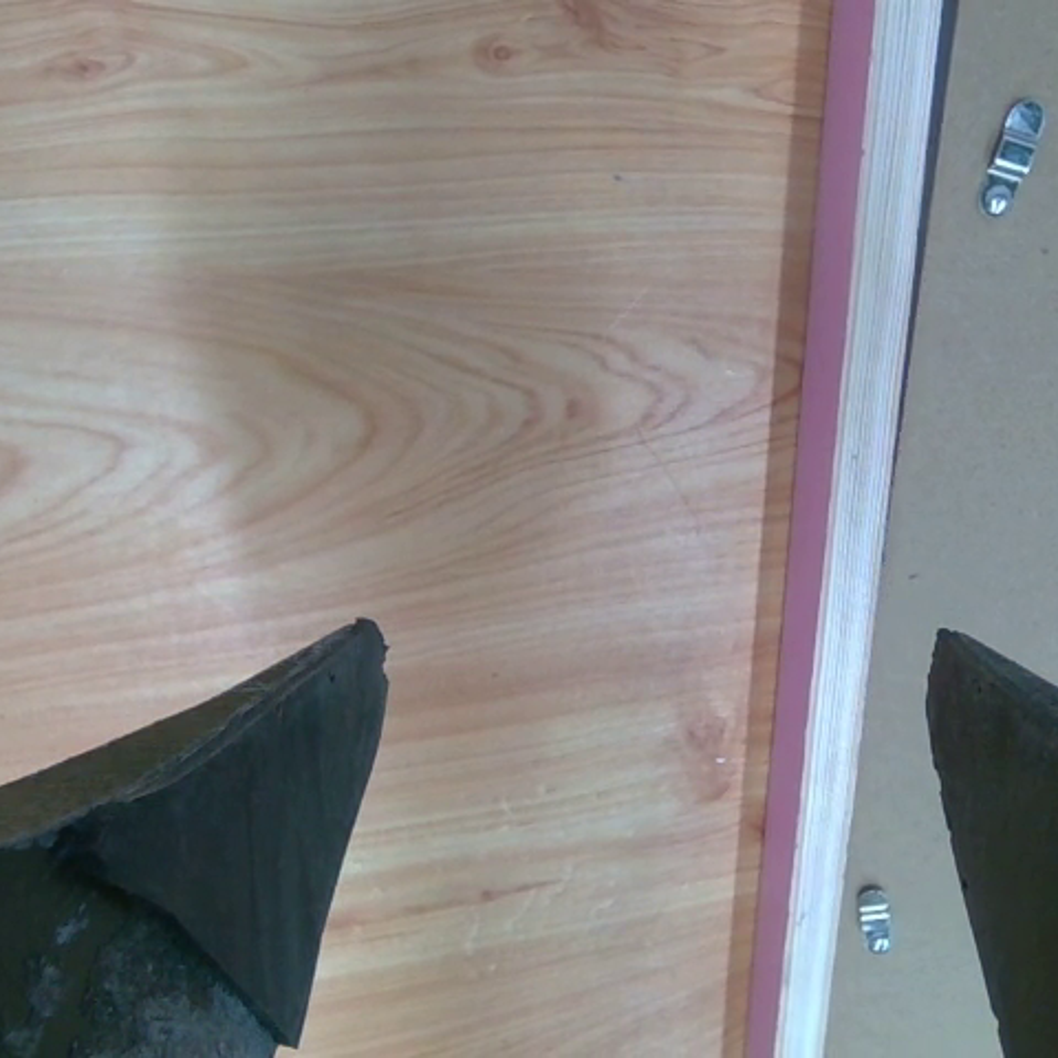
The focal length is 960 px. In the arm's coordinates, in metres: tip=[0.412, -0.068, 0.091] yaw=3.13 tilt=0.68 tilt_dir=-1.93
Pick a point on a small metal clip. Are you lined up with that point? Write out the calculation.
Small metal clip: pixel (1017, 144)
Where the gripper would land if it went straight down: (562, 526)
Gap right in the picture ≈ 0.108 m
Gap up in the picture ≈ 0.089 m
Picture right, in the arm's axes = (cos(yaw), sin(yaw)) = (cos(3.13), sin(3.13)) = (-1.000, 0.012)
Picture up, in the arm's axes = (-sin(yaw), cos(yaw)) = (-0.012, -1.000)
Move = gap right * picture right + gap up * picture up = 0.108 * (-1.000, 0.012) + 0.089 * (-0.012, -1.000) = (-0.109, -0.088) m
Goal = tip + move = (0.412, -0.068) + (-0.109, -0.088) = (0.303, -0.156) m
Length of the move = sqrt((-0.109)^2 + (-0.088)^2) = 0.140 m
Lined up (within 0.02 m)? 0.140 >= 0.02, so no
